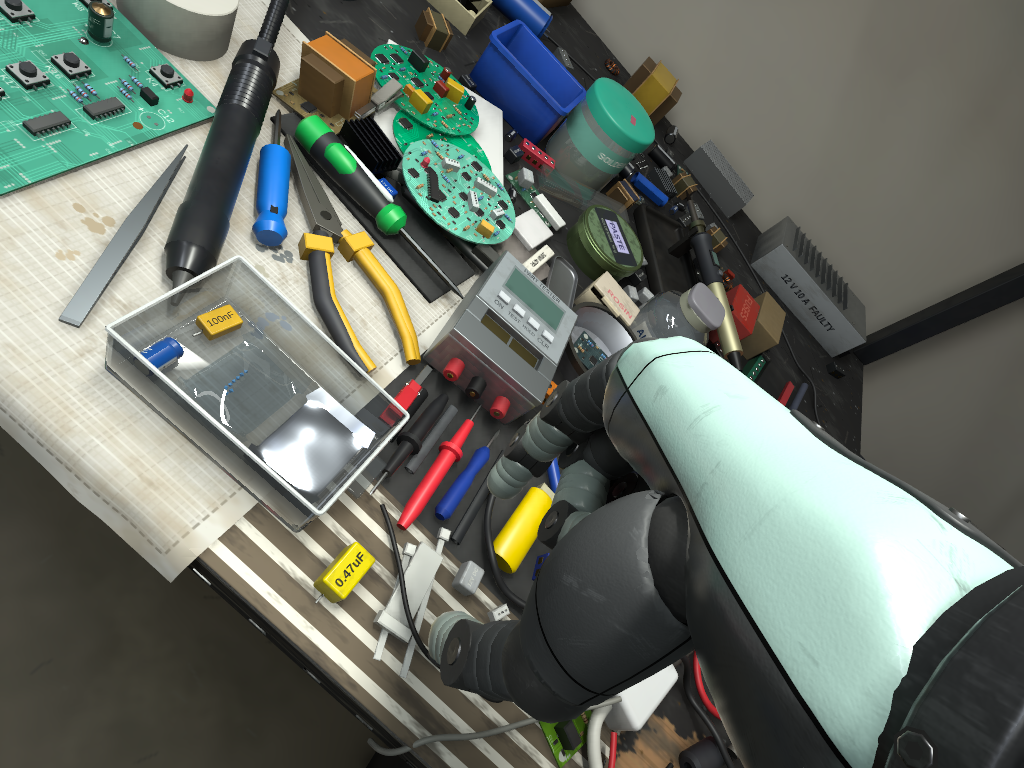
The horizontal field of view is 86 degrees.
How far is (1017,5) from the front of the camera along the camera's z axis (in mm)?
593

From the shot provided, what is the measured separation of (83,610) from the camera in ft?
2.431

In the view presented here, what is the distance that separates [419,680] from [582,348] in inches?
10.41

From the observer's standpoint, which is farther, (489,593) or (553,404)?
(489,593)

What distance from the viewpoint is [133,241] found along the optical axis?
273 millimetres

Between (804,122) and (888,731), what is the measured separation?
0.858 m

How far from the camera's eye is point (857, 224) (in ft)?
2.549

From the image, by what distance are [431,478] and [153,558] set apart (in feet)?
0.436

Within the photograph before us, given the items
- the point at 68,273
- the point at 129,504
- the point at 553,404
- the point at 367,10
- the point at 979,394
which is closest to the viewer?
the point at 553,404

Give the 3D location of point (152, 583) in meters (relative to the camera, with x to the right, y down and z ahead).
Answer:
(-0.518, 0.287, 0.796)

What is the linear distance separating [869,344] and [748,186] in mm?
293

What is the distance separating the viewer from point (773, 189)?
2.628ft

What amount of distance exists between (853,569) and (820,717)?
0.017 m

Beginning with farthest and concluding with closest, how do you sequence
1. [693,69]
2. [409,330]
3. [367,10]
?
[693,69] > [367,10] > [409,330]

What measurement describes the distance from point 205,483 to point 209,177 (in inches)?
6.41

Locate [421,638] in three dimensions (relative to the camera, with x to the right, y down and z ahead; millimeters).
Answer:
(-46, 129, 279)

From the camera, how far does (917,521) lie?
0.236ft

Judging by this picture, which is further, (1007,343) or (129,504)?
(1007,343)

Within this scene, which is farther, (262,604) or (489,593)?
(489,593)

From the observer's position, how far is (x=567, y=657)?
104 mm

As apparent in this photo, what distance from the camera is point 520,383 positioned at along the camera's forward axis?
0.338m

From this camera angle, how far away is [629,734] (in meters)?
0.328

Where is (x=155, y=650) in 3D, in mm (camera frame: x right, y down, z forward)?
(-495, 370, 767)
